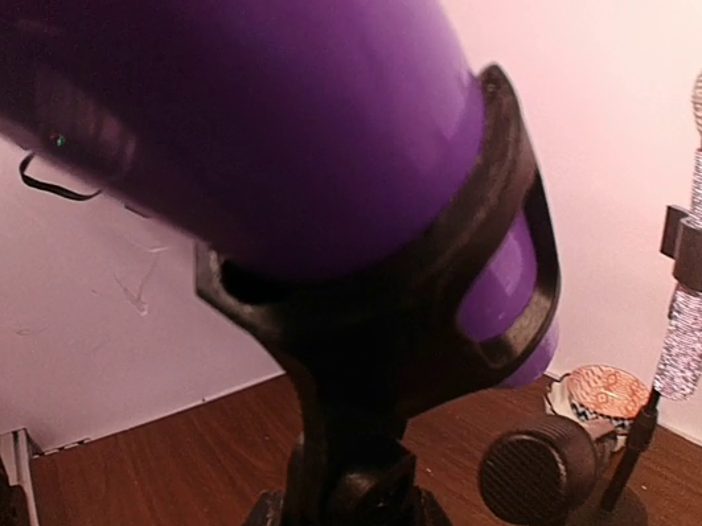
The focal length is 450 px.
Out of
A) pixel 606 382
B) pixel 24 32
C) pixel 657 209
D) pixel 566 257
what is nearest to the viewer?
pixel 24 32

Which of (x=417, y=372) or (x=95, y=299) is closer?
(x=417, y=372)

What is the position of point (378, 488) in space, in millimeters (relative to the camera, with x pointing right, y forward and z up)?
(5, 69, -38)

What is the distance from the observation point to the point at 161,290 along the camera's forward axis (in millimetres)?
569

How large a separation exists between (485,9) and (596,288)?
474 millimetres

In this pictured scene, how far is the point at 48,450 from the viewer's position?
0.500m

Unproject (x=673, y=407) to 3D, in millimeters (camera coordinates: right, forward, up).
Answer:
(473, 515, -209)

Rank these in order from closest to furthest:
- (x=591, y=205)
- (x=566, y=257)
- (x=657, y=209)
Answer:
(x=657, y=209)
(x=591, y=205)
(x=566, y=257)

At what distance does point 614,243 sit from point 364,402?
0.626 m

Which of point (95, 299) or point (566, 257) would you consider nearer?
point (95, 299)

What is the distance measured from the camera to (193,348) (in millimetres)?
617

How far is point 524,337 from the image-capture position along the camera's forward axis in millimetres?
72

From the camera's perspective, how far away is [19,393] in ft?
1.527

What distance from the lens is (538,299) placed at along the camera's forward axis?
74mm

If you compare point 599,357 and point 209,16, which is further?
point 599,357

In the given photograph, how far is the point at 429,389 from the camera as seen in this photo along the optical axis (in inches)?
2.59

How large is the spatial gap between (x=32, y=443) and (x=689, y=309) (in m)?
0.743

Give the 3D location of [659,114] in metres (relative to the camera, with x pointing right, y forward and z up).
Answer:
(0.403, 0.469, 0.195)

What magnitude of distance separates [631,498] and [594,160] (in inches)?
17.48

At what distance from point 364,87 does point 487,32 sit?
732 mm

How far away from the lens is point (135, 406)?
57.6 cm

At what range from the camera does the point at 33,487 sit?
387 mm

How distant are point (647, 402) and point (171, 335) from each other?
580mm
